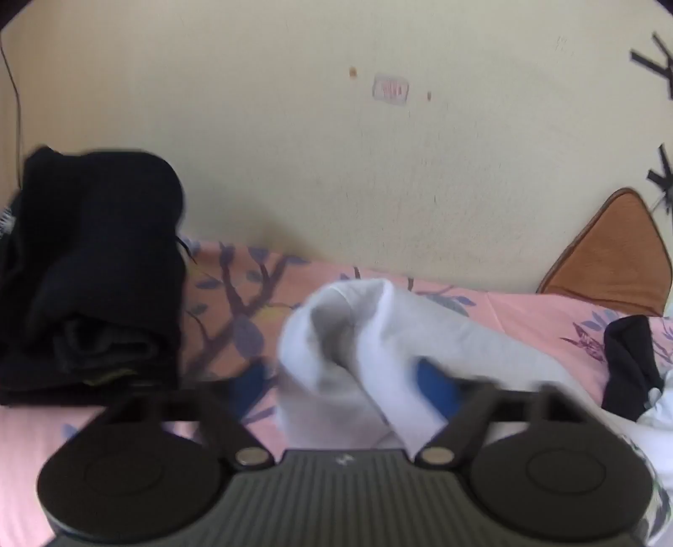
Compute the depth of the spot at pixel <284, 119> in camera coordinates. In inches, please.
10.0 in
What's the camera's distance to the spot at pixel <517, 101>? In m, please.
0.239 m
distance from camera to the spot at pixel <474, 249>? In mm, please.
332 mm
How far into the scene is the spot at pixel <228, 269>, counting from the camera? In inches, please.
11.5 in
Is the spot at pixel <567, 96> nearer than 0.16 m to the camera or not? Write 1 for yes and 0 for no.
0
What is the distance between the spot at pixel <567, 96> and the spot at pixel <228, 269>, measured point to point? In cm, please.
41.2 cm
